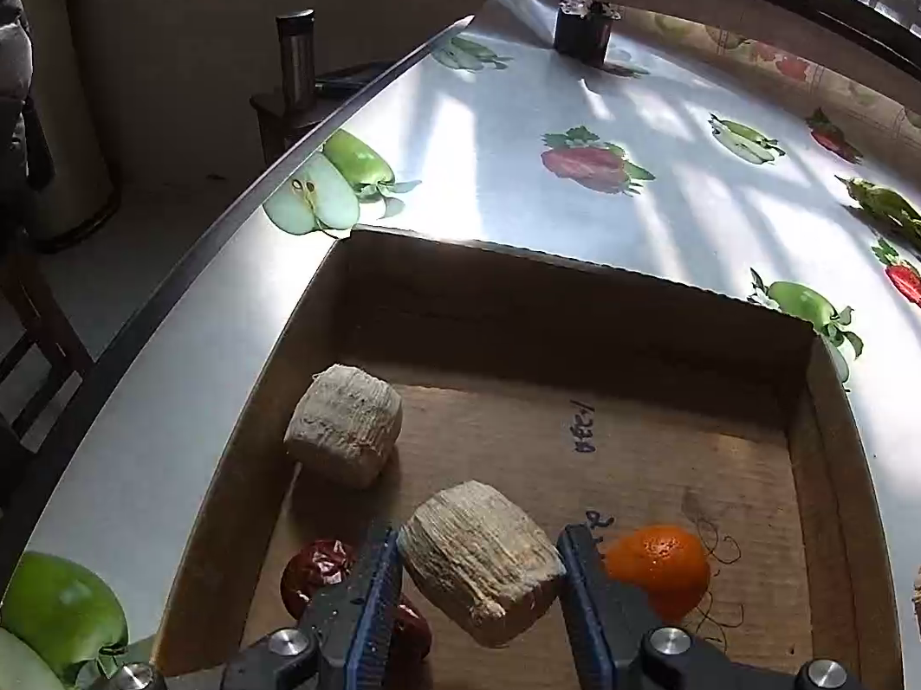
> Quick check: how far is the pale ribbed chunk at (483, 562) from the open cardboard box at (820, 441)? (Unit: centimeters) Answer in JSON.
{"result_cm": 15.7}
> Tell me: the open cardboard box or the pale ribbed chunk, which is nearer the camera? Answer in JSON.
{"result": "pale ribbed chunk"}
> In the real world, how wide is the pale ribbed chunk? (Unit: centimeters) Answer in JSON.
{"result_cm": 3.4}
